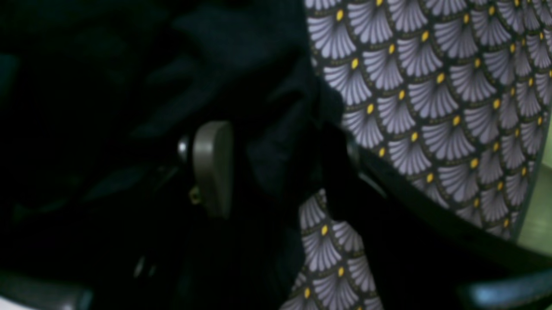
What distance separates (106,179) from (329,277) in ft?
0.449

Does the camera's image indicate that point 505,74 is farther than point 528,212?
No

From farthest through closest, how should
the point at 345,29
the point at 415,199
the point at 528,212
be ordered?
1. the point at 528,212
2. the point at 345,29
3. the point at 415,199

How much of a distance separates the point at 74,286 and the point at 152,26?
0.375ft

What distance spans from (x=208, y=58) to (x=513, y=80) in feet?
0.661

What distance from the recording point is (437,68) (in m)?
0.152

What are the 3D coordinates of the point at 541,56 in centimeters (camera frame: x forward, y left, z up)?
(16.5, -18.9, 7.1)

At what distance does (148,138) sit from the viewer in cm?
11.6

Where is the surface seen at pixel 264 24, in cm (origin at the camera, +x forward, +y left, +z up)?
(12.2, 0.6, 6.8)

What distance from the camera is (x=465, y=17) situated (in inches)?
6.00

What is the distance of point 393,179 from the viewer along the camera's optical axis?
7.4 cm

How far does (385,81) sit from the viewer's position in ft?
0.484

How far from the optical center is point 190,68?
0.390 feet

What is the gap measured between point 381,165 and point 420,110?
0.098 metres

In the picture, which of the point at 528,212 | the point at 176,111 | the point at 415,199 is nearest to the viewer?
the point at 415,199

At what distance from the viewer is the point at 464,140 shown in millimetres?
156

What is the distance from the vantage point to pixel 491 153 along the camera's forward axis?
0.160 metres

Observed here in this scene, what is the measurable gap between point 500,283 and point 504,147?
17.1 cm

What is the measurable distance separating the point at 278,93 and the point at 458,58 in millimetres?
125

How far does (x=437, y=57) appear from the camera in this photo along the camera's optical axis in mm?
151

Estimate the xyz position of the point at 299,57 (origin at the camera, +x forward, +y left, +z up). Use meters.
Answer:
(0.126, -0.012, 0.052)

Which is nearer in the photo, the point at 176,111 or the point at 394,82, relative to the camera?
the point at 176,111

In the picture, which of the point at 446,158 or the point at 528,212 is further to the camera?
the point at 528,212
